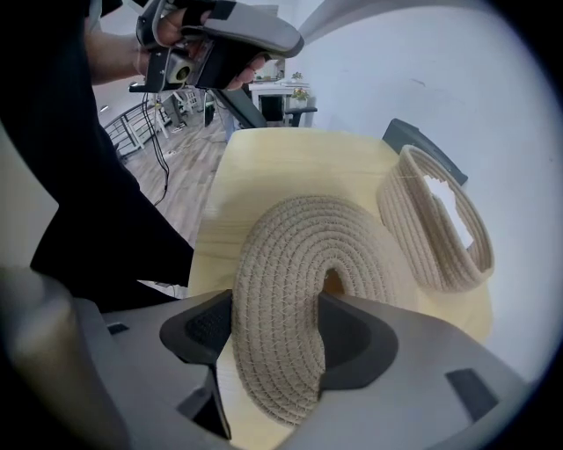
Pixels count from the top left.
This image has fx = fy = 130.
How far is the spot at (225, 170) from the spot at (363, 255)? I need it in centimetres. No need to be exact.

23

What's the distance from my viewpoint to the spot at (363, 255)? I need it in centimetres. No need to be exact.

10

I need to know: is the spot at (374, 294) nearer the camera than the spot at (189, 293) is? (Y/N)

Y

